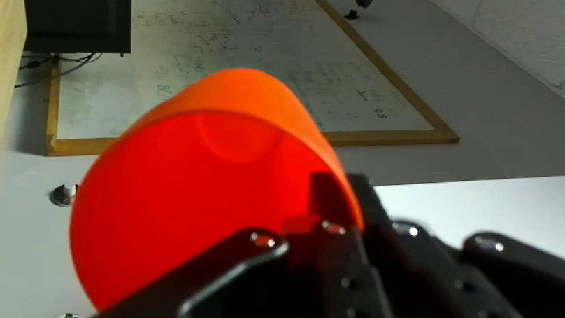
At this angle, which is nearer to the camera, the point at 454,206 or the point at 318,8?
the point at 454,206

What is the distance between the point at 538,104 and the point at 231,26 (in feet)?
3.81

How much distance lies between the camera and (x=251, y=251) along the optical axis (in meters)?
0.11

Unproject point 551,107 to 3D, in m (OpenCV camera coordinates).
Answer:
(0.933, -0.180, 1.891)

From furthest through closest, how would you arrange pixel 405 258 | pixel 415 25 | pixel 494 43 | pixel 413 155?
pixel 415 25 → pixel 494 43 → pixel 413 155 → pixel 405 258

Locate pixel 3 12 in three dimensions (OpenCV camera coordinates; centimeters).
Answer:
(-47.5, -24.9, 83.6)

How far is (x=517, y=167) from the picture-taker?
5.206 feet

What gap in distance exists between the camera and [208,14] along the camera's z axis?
2.10 m

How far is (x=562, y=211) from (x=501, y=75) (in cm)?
127.9

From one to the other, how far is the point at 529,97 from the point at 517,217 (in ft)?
4.12

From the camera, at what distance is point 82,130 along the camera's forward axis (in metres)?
1.34

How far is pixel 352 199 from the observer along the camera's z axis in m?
0.14

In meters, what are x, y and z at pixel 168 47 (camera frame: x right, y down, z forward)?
(-0.414, -0.402, 1.819)

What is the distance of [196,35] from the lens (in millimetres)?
1938

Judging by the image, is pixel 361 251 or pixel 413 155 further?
pixel 413 155

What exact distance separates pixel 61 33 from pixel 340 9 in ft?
4.55

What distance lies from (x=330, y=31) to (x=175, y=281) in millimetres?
2144

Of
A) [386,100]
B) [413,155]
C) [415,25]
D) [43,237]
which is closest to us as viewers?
[43,237]

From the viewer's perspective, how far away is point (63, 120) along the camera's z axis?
4.443 ft

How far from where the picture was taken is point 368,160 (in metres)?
1.51

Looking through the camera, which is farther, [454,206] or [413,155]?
[413,155]

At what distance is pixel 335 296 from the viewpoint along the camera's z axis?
0.311ft

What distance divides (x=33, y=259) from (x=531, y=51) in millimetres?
1707
